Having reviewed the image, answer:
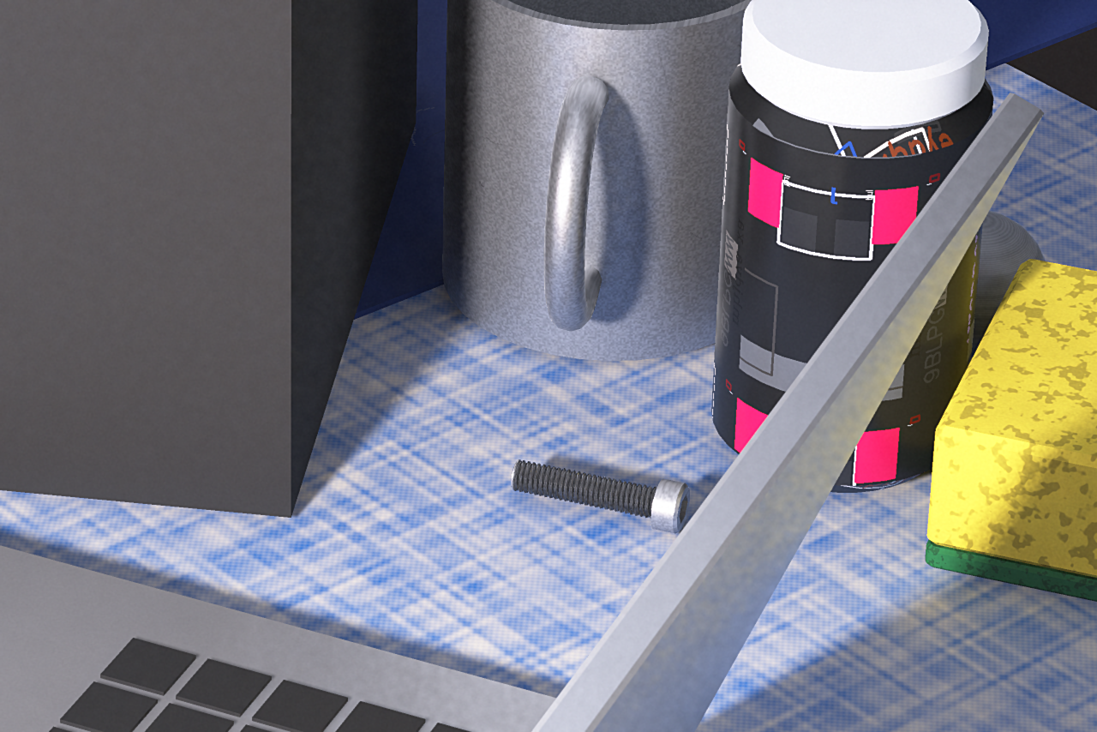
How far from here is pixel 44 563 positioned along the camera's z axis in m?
1.13

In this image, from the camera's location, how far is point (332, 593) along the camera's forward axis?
1.14 meters

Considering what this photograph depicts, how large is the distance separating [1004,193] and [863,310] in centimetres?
42.7

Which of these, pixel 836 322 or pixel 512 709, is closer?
pixel 512 709

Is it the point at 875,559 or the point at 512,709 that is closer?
the point at 512,709

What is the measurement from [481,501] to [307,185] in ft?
0.30

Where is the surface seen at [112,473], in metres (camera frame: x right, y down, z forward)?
(-0.105, 0.026, 1.163)

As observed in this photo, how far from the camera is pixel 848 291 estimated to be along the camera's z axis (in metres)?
1.15

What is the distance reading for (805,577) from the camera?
1.15 metres

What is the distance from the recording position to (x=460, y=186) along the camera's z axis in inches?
48.42

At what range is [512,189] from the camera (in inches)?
47.72

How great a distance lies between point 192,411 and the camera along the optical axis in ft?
3.78

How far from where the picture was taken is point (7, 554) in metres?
1.13

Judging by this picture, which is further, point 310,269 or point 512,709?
point 310,269

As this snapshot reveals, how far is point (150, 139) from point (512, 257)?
0.14 meters

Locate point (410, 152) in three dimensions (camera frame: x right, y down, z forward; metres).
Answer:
(-0.037, -0.058, 1.318)

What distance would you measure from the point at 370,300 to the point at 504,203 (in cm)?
5.5
